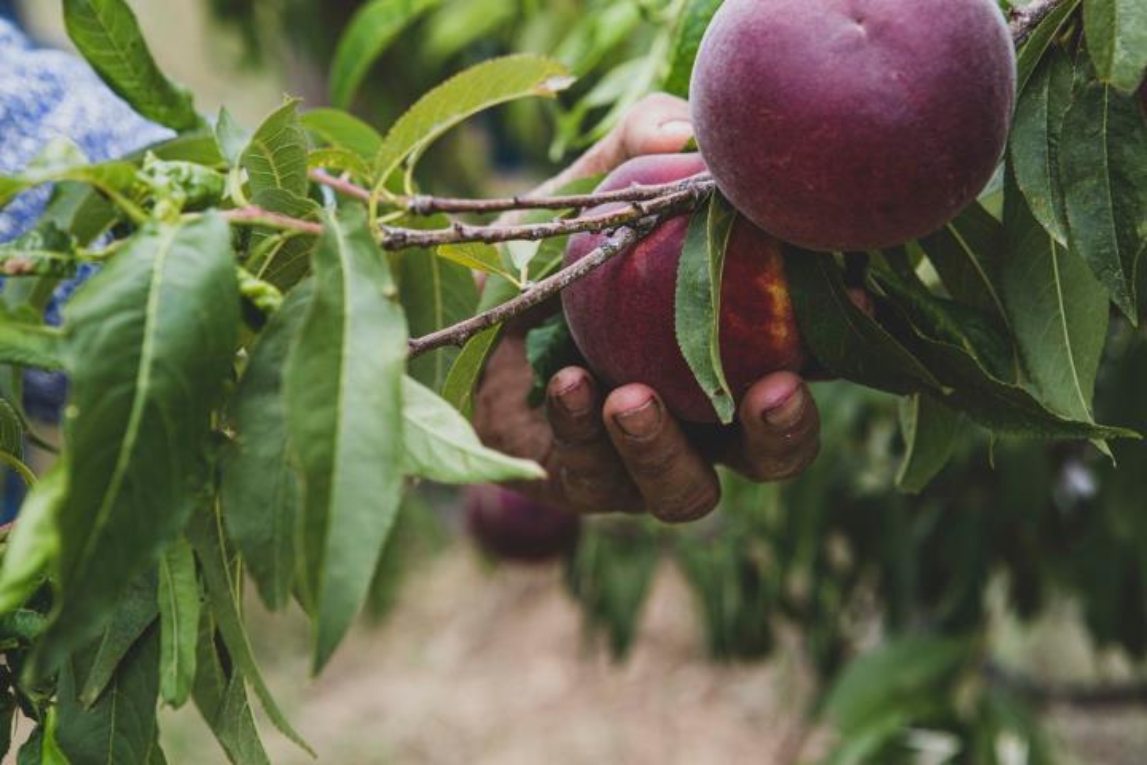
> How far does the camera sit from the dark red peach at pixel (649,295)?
547 millimetres
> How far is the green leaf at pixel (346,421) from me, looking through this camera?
424 millimetres
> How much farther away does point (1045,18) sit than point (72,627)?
106 millimetres
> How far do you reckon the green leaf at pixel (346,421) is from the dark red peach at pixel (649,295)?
150 millimetres
